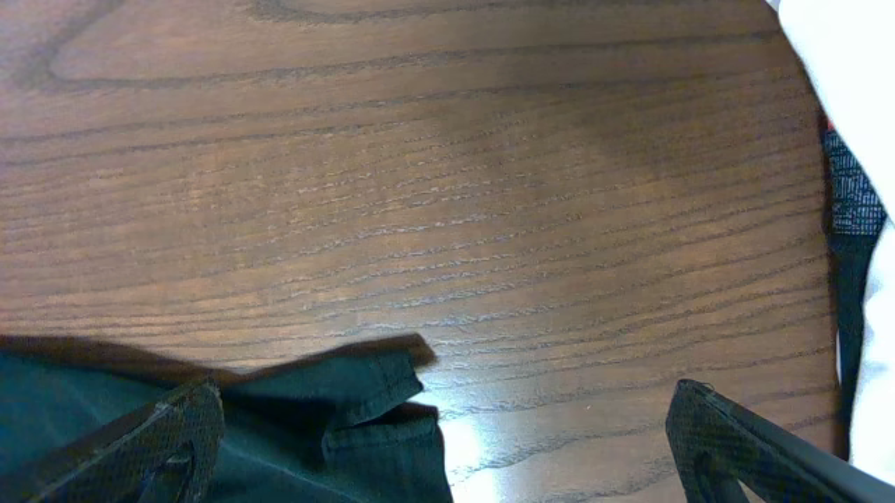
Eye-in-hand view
The fabric seen at (841, 34): left or right of the hand?
Right, judging by the image.
The dark cloth seen at (327, 440): lateral and vertical shift needed to align the TCP?
55 millimetres left and 100 millimetres down in the end effector's frame.
How much does the wrist need to advance for the fingertips to be even with the fabric seen at (841, 34)?
Estimated 97 millimetres.
